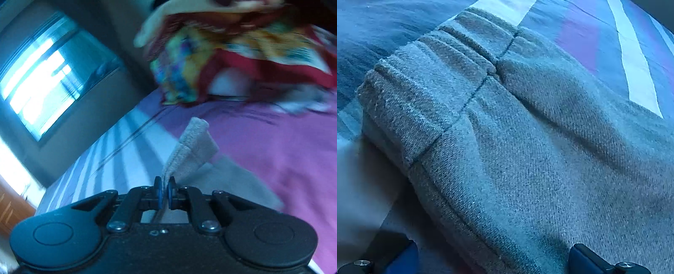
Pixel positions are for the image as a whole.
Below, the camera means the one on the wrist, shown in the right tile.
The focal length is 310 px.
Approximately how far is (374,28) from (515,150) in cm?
14.8

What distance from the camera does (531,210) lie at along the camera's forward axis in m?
0.14

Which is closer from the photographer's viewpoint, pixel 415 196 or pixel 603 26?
pixel 415 196

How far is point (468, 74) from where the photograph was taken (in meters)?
0.18

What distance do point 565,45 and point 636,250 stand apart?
0.836ft

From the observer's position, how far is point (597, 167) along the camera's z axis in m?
0.18

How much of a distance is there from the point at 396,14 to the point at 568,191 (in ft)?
0.65

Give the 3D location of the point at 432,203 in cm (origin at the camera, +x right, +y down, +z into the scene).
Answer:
(-3.1, 2.8, 13.0)

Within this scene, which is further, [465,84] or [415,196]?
[465,84]

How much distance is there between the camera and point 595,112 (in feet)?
0.64

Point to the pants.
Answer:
[536,152]

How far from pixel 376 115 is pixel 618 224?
139mm

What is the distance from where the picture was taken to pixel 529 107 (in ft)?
0.62

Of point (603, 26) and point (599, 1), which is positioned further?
point (599, 1)

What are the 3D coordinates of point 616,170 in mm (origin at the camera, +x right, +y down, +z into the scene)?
(69, 19, 185)

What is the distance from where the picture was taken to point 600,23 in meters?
0.52

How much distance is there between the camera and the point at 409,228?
0.13m

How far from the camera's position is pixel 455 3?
30.0 cm
